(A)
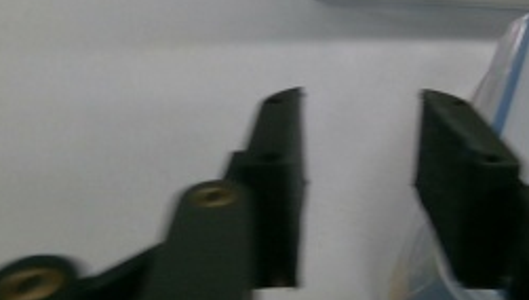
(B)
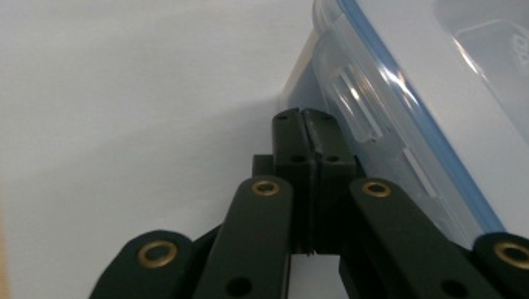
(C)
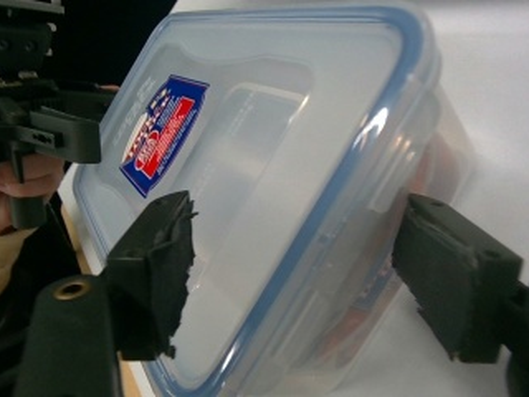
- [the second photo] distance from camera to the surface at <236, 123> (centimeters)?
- The surface at <236, 123> sits about 14.5 cm away.
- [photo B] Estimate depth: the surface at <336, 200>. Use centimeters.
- Roughly 8.4 cm.
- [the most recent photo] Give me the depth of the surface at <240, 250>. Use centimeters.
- 9.5 cm from the camera.
